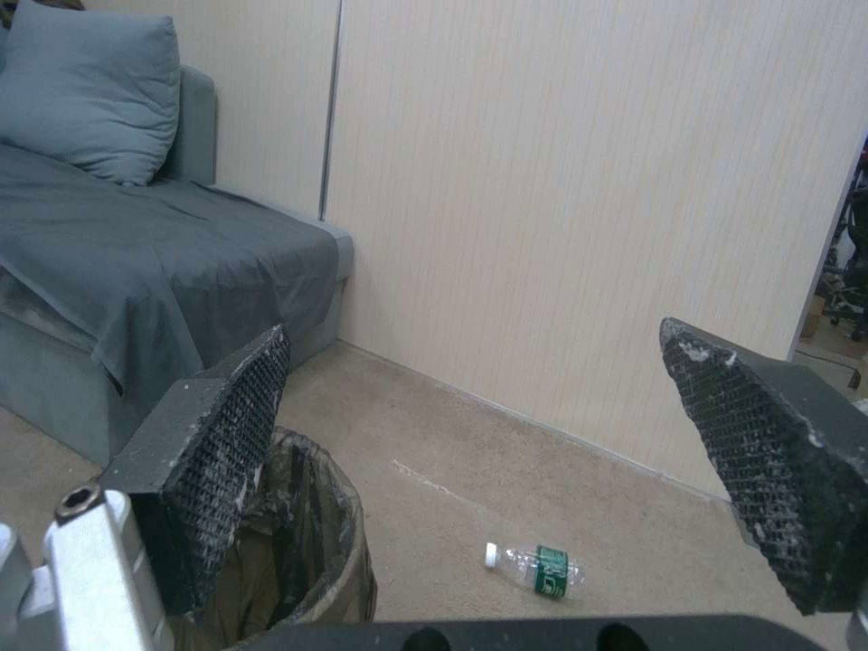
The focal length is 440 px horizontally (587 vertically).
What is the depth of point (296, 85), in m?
1.402
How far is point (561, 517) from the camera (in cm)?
100.4
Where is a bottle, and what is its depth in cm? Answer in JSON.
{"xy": [543, 568], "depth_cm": 79.3}
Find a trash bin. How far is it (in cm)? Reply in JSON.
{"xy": [297, 566], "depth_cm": 53.0}
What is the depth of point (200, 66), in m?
1.508
